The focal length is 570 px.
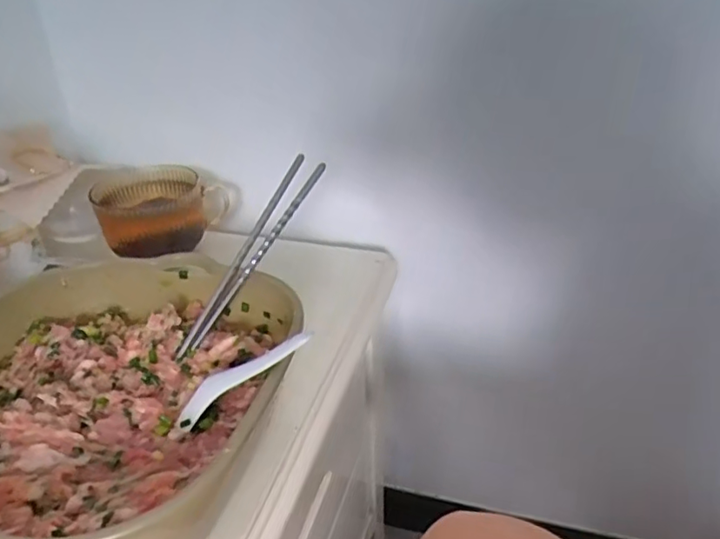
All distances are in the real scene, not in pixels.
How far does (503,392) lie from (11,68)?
0.696m

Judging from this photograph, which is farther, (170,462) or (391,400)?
(391,400)

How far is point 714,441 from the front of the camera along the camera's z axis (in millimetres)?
699

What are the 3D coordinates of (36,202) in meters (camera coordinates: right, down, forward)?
(-0.286, -0.060, 0.500)

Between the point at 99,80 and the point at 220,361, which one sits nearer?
the point at 220,361

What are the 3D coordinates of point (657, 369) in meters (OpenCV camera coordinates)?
(0.354, 0.119, 0.672)

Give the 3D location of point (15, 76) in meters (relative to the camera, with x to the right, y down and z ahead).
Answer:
(-0.395, -0.220, 0.647)

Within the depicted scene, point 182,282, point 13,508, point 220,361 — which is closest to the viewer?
point 13,508

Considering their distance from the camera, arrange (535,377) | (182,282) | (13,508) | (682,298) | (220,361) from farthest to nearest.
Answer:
(535,377)
(682,298)
(182,282)
(220,361)
(13,508)

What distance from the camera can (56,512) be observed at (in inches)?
11.09

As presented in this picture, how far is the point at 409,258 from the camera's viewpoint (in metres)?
0.619

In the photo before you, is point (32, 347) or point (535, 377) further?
point (535, 377)

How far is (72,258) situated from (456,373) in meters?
0.457

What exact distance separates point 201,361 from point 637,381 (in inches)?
21.43

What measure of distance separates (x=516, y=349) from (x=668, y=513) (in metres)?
0.315

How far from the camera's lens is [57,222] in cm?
56.5

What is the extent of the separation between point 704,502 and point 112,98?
0.878 metres

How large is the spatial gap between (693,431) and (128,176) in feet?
2.394

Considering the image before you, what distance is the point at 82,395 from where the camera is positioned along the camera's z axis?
0.341 metres

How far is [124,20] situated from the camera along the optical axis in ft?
1.827

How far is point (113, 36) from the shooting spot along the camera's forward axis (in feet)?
1.905

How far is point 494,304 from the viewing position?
63.2cm

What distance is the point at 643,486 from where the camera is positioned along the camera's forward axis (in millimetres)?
738
